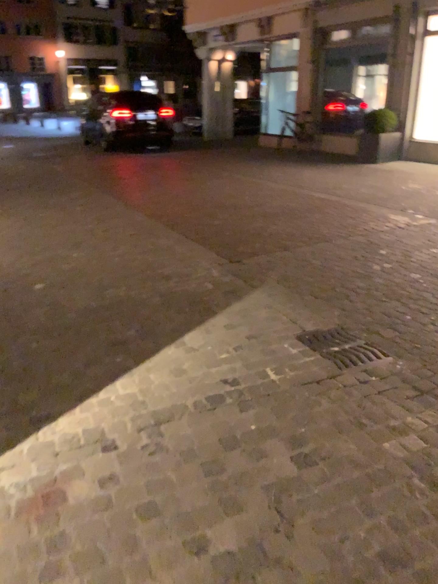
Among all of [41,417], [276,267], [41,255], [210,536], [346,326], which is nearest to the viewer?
[210,536]

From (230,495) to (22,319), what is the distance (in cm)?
208

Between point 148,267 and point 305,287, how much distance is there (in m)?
1.41

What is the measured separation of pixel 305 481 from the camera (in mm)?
1831

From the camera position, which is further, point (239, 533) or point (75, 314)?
point (75, 314)

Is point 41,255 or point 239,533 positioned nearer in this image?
point 239,533

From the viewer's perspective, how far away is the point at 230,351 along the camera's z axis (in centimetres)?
284

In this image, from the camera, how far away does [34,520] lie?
1664mm

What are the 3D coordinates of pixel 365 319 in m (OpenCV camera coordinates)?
(0.97, 0.22, 3.22)

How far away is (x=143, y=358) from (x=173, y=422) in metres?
0.64

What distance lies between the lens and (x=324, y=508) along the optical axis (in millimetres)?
1705

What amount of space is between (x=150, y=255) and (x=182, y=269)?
0.51 m

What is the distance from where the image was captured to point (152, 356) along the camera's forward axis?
2.78 meters

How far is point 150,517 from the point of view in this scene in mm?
1669

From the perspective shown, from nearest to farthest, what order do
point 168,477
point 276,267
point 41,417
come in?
point 168,477 → point 41,417 → point 276,267

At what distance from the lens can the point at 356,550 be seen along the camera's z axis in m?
1.55

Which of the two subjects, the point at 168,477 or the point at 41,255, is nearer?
the point at 168,477

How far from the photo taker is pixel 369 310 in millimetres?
3340

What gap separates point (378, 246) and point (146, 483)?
3490 millimetres

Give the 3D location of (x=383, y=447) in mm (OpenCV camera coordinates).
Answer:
(681, 666, 2016)

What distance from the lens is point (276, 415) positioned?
7.33ft

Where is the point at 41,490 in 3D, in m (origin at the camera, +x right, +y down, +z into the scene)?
(-0.65, 0.75, 1.79)

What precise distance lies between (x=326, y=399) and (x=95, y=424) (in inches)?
42.7
